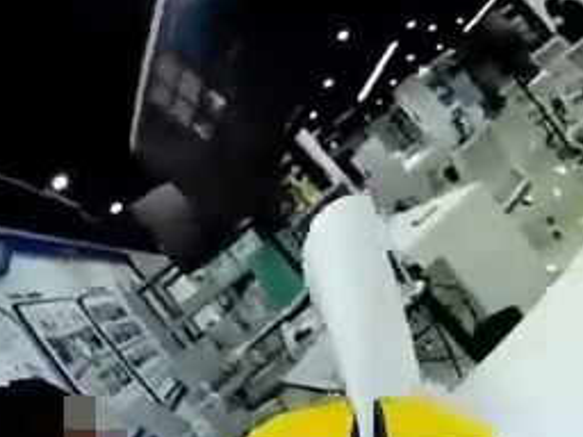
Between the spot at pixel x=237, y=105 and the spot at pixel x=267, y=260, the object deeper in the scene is the spot at pixel x=267, y=260.
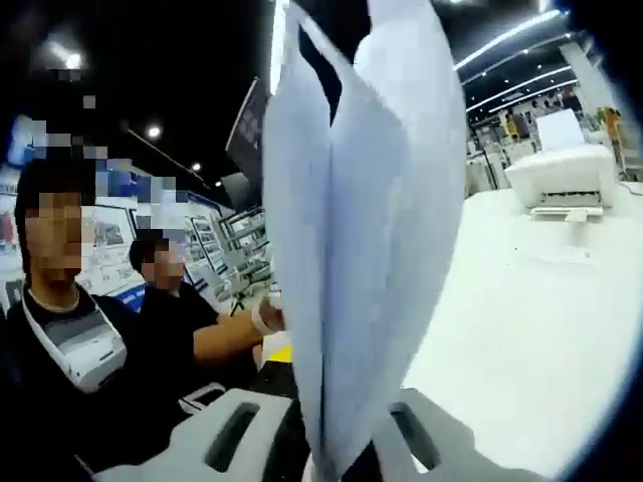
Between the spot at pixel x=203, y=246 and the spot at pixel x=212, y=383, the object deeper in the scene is the spot at pixel x=203, y=246.
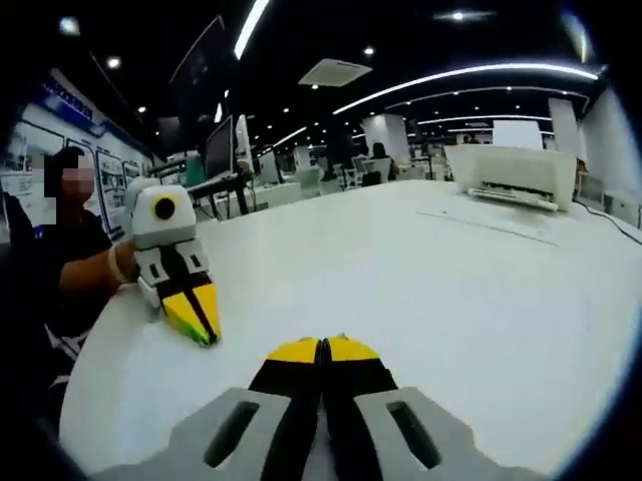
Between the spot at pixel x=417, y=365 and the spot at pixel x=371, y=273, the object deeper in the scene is the spot at pixel x=371, y=273.
